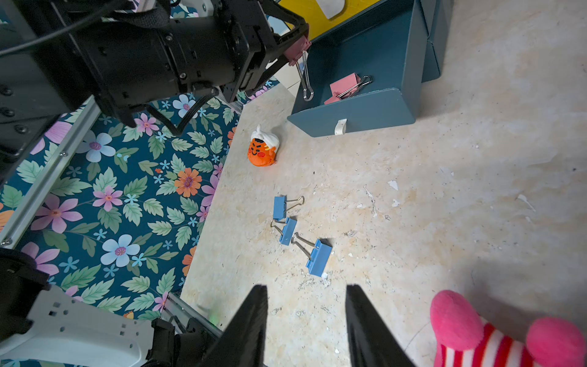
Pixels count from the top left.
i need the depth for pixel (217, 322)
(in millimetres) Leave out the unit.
478

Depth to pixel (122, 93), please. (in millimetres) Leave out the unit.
138

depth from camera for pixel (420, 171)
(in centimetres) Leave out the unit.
29.8

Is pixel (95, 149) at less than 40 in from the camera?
Yes

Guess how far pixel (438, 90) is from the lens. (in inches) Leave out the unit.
12.7

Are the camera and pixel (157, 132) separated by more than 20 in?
Yes

